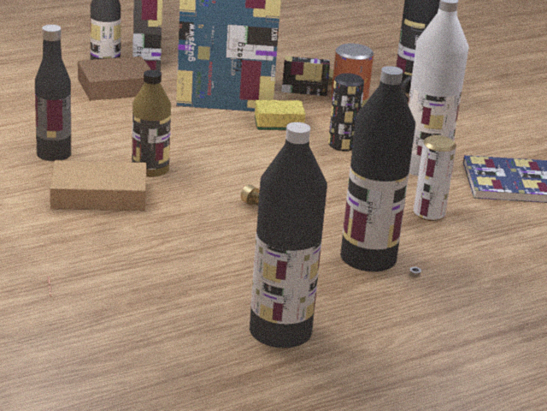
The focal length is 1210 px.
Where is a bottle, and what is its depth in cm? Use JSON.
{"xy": [288, 243], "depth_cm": 156.7}
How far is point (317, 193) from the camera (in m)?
1.546
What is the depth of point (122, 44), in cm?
256.2
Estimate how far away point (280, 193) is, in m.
1.537
